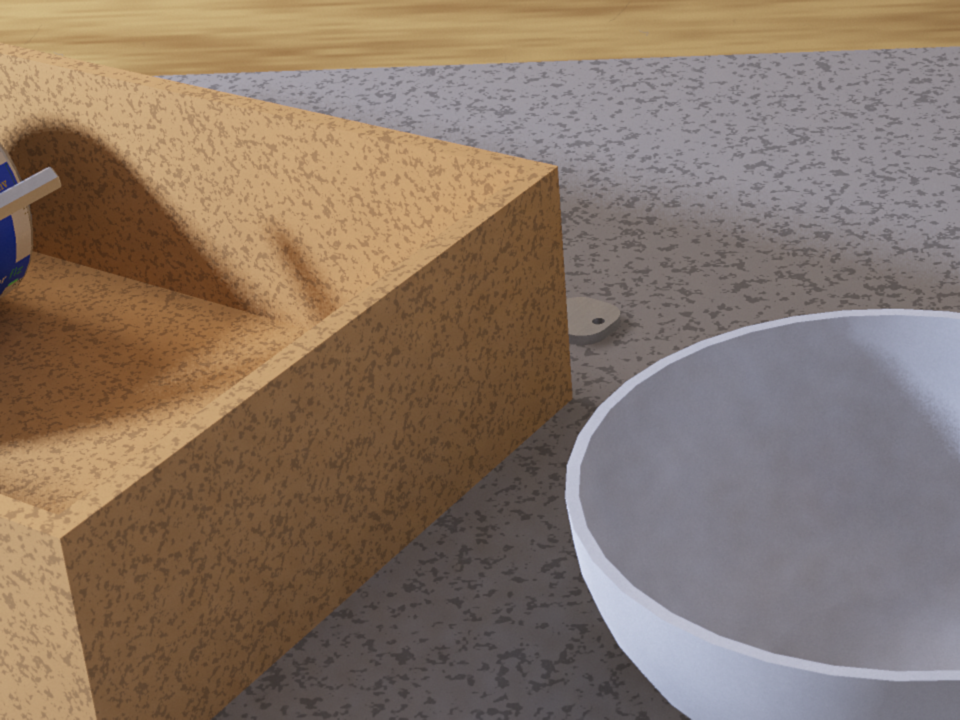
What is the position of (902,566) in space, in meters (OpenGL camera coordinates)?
(0.106, -0.052, -0.577)

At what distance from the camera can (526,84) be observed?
2.840 ft

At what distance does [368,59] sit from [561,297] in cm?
51.3

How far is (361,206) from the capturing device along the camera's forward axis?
0.67 metres

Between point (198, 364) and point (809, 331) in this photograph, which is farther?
point (198, 364)

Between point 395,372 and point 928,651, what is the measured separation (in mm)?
150

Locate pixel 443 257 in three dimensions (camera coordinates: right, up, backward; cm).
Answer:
(-0.9, 2.6, -59.4)

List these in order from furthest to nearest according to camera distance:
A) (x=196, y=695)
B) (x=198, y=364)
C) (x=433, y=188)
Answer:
1. (x=198, y=364)
2. (x=433, y=188)
3. (x=196, y=695)

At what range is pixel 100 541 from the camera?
50.4 centimetres

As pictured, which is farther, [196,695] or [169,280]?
[169,280]

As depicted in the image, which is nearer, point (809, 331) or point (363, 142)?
point (809, 331)

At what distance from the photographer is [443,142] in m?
0.65

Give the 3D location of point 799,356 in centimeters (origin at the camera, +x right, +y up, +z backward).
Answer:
(8.1, 0.1, -58.1)

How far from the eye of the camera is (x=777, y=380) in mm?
581

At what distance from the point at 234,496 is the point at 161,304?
0.658 feet

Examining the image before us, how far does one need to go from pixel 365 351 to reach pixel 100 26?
613 mm

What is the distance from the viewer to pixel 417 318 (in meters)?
0.59

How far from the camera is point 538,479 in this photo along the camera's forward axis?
0.63 m

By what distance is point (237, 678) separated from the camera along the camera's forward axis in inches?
22.06

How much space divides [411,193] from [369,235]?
24 millimetres

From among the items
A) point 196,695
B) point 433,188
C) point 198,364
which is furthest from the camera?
point 198,364

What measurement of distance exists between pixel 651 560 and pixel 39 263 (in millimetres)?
290

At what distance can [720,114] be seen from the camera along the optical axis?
830 mm
